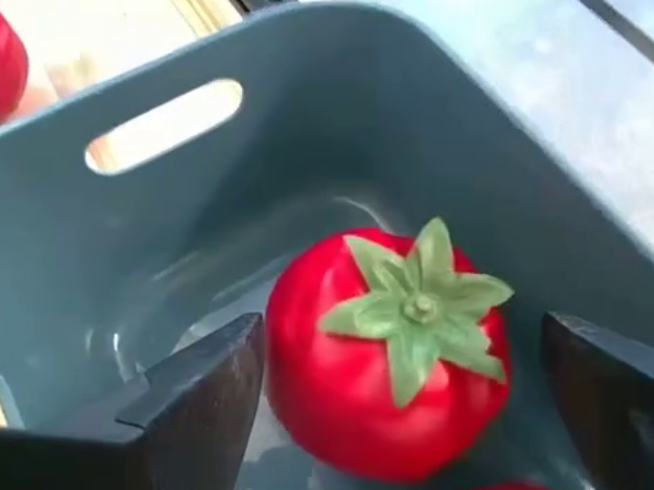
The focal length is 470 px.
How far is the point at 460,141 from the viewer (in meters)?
0.137

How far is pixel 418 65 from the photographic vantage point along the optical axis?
135 millimetres

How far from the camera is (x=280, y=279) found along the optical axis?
130mm

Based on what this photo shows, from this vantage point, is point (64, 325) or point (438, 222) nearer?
point (438, 222)

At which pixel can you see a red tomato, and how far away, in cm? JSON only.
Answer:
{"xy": [387, 351], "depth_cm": 10.7}

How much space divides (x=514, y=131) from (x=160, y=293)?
13.6 cm

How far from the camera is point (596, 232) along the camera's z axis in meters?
0.111

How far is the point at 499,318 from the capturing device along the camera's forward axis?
0.120 metres

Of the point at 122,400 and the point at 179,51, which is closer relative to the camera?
the point at 122,400

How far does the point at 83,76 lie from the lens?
23.2 centimetres

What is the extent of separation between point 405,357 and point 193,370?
0.160ft

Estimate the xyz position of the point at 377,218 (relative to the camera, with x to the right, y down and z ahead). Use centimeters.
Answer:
(2.1, -1.1, 19.1)

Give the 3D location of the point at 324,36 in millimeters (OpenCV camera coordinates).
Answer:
(-1, -62, 140)

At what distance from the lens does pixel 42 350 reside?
0.460 ft

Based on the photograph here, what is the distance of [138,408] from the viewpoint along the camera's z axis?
0.064 metres

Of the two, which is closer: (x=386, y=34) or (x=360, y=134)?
(x=386, y=34)

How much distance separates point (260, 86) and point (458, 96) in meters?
0.060
